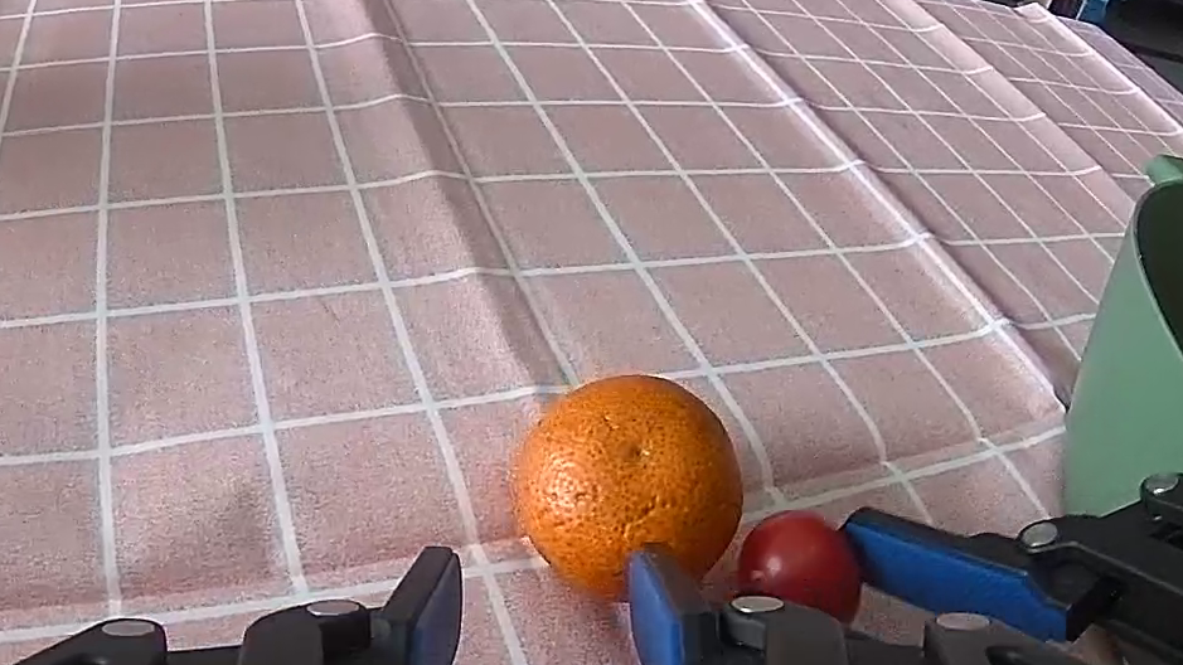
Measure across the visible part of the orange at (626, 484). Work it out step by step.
Physical span ~ 4.5 cm
Edges: (515, 512), (735, 457)
Apparent span = sqrt((735 - 515)**2 + (512 - 457)**2) = 227 px
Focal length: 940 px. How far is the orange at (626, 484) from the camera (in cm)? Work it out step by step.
Depth = focal length * physical span / apparent span = 940 * 4.5 / 227 = 18.6 cm
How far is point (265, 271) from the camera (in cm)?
24.6
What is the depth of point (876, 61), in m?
0.444
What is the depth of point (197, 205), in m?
0.259
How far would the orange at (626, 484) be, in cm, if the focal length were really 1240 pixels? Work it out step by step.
Depth = focal length * physical span / apparent span = 1240 * 4.5 / 227 = 24.6 cm
